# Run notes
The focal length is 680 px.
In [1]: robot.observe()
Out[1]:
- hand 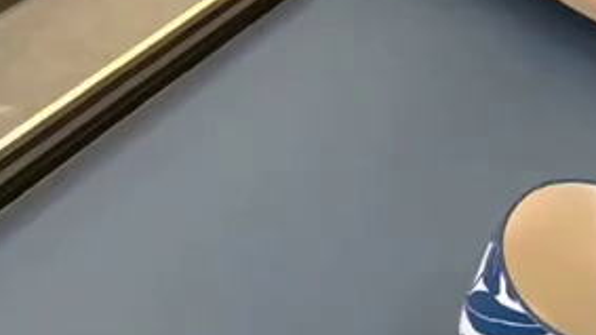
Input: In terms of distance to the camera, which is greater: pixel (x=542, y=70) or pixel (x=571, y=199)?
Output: pixel (x=542, y=70)
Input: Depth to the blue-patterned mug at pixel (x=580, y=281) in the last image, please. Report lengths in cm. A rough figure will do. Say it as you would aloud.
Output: thirty-one centimetres
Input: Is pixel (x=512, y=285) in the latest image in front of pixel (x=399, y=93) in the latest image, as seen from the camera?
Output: yes
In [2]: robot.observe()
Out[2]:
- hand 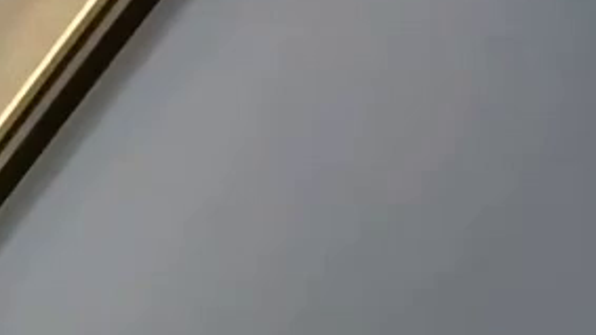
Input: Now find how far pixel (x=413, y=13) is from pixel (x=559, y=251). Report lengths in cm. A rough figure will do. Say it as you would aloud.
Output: fourteen centimetres
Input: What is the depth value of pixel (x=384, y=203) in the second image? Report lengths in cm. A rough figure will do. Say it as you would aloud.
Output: thirty-four centimetres
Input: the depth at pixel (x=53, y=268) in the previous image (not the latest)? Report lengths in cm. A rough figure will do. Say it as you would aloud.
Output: thirty-seven centimetres
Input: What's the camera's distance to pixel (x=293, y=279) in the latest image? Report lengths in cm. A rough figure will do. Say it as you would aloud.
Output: thirty-four centimetres
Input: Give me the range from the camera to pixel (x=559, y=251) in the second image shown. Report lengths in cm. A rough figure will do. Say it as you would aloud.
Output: thirty-one centimetres
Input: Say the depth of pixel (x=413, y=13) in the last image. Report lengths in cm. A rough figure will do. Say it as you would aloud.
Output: thirty-six centimetres
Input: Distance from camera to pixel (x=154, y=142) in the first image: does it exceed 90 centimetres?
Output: no
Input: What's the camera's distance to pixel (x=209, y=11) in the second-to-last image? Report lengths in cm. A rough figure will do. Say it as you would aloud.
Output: forty-eight centimetres
